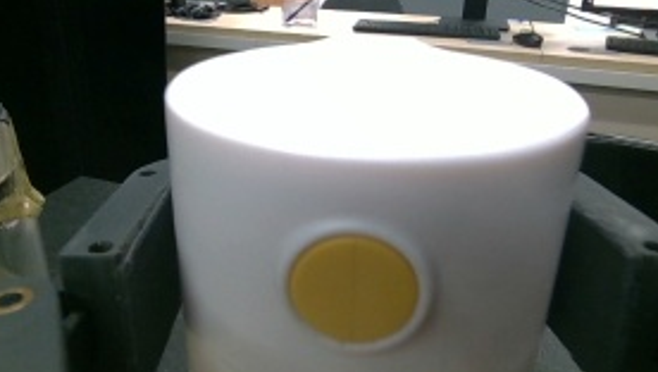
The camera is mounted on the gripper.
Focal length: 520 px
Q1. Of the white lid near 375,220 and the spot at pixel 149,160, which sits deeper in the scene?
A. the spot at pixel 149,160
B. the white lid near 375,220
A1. A

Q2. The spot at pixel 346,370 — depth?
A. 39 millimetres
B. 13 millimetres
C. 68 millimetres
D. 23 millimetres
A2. C

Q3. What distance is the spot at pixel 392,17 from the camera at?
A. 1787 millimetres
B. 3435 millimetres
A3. A

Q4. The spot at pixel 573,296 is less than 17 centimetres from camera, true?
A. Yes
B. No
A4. A

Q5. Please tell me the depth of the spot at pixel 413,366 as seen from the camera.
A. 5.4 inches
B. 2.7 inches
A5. B

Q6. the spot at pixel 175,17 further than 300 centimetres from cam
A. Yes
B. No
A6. B

